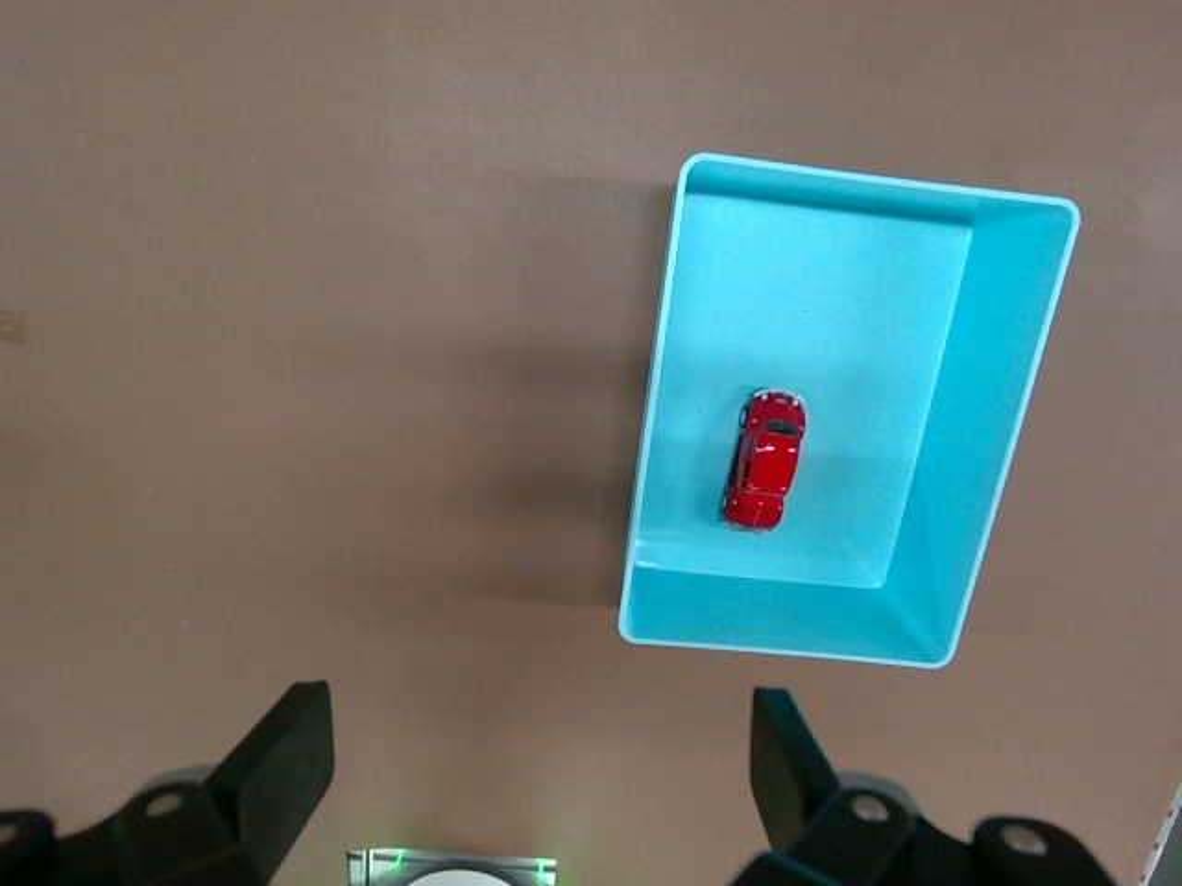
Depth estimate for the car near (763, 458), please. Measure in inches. 20.5 in
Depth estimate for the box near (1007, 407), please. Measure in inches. 18.0 in
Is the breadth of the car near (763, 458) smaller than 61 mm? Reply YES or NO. YES
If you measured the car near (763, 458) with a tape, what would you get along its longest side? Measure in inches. 4.2 in
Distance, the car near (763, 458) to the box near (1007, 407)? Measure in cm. 16.1 cm
